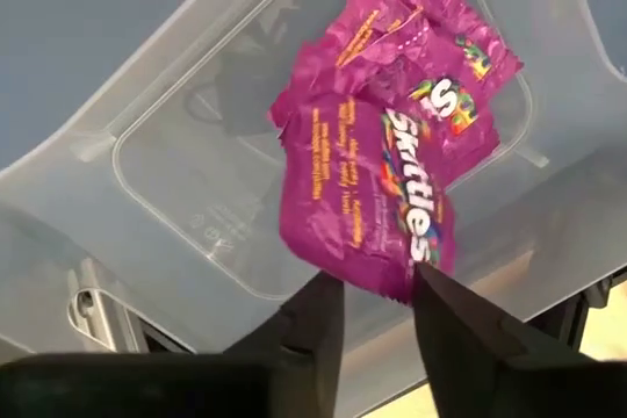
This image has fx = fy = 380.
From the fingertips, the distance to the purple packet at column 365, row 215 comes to 1in.
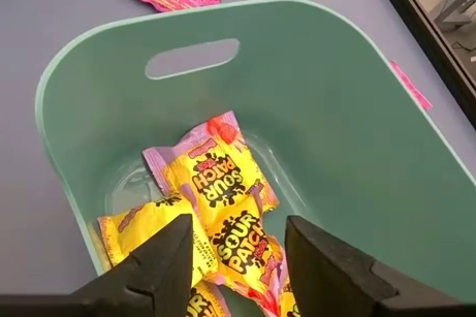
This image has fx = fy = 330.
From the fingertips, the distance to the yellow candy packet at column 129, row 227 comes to 5in.
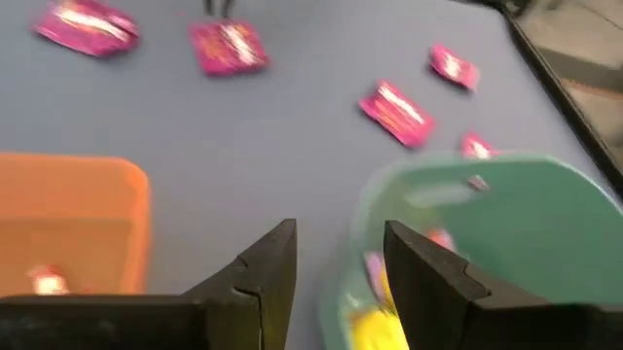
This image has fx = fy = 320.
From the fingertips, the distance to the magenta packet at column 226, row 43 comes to 12in.
